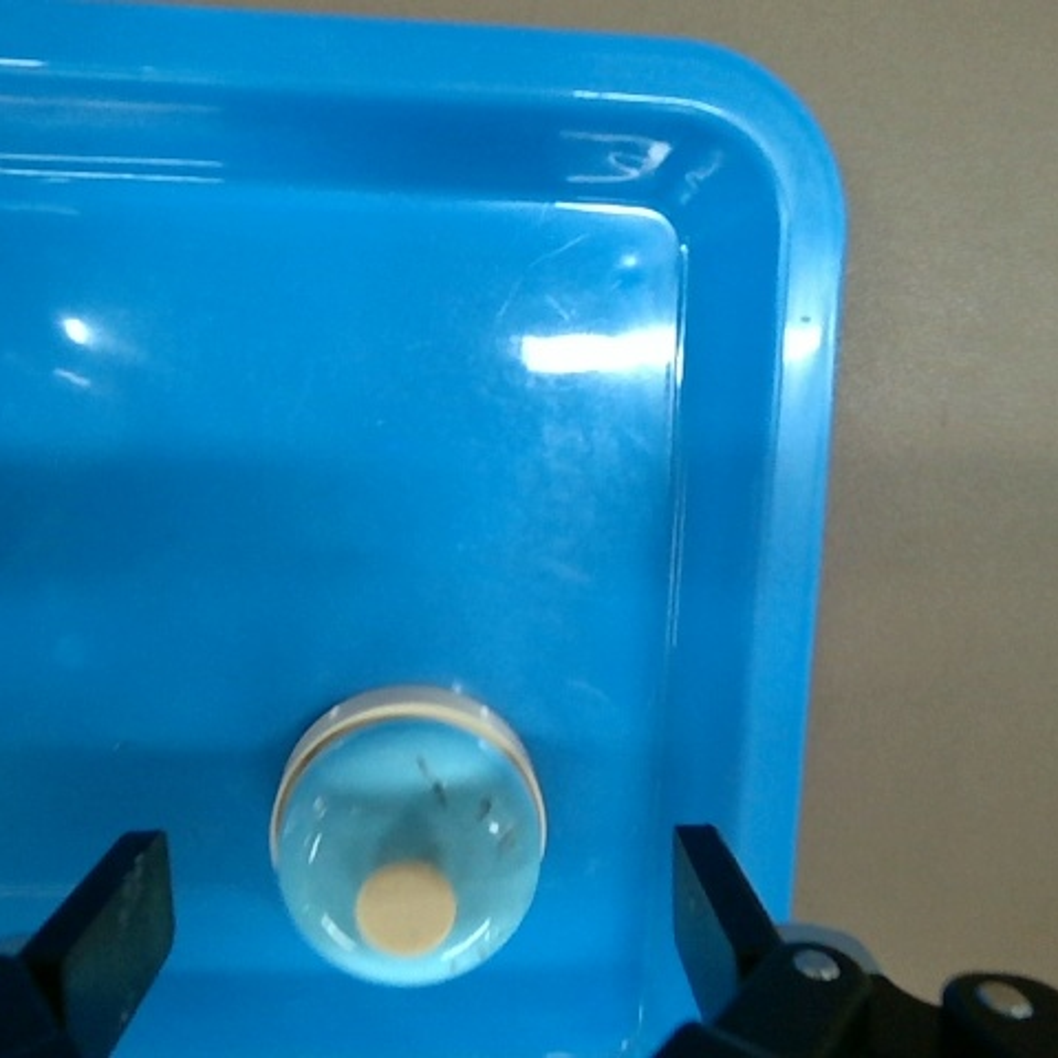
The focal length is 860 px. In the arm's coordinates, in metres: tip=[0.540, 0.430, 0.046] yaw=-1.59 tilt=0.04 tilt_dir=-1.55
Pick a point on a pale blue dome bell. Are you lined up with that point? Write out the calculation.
Pale blue dome bell: at (411, 862)
Going straight down, the gripper lands at: (421, 816)
Error right in the picture ≈ -0.002 m
Error up in the picture ≈ -0.008 m
Picture right, in the arm's axes = (cos(yaw), sin(yaw)) = (cos(-1.59), sin(-1.59)) = (-0.019, -1.000)
Picture up, in the arm's axes = (-sin(yaw), cos(yaw)) = (1.000, -0.019)
Move = error right × picture right + error up × picture up = -0.002 × (-0.019, -1.000) + (-0.008) × (1.000, -0.019) = (-0.008, 0.002) m
Target = tip + move = (0.540, 0.430) + (-0.008, 0.002) = (0.532, 0.432) m
Length of the move = √((-0.008)² + 0.002²) = 0.008 m
Lined up (within 0.02 m)? 0.008 < 0.02, so yes
